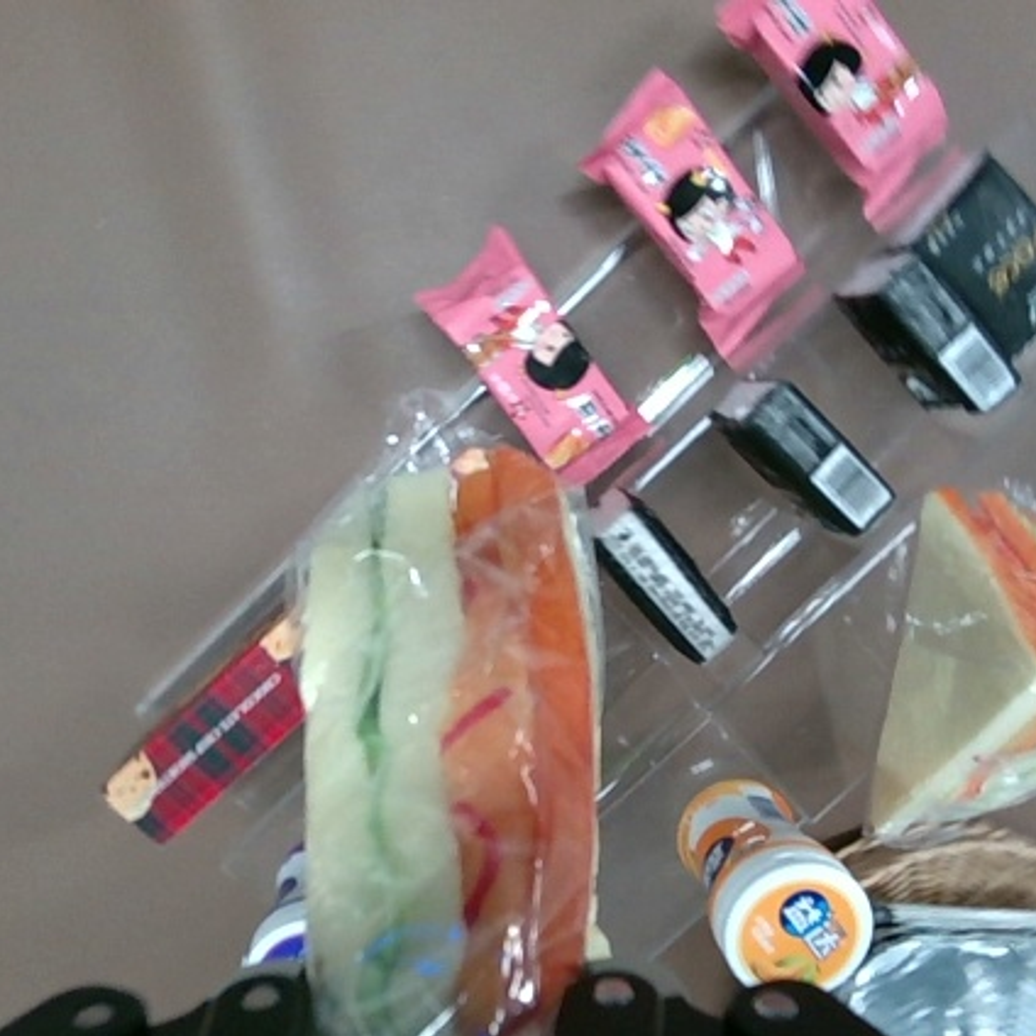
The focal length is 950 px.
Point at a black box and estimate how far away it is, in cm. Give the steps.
Position in the image: (787, 467)
Edge pixels: (734, 386), (873, 524)
Size in the image = sqrt((873 - 734)^2 + (524 - 386)^2) = 196 px
Actual size ≈ 8.3 cm
Distance from the camera = focal length * actual size / size in the image = 950 * 8.3 / 196 = 40.2 cm
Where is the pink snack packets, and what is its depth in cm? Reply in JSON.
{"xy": [690, 184], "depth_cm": 43.8}
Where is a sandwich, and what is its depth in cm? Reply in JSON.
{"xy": [450, 736], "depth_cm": 12.6}
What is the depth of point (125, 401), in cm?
50.3
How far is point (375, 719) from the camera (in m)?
0.129
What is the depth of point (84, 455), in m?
0.507
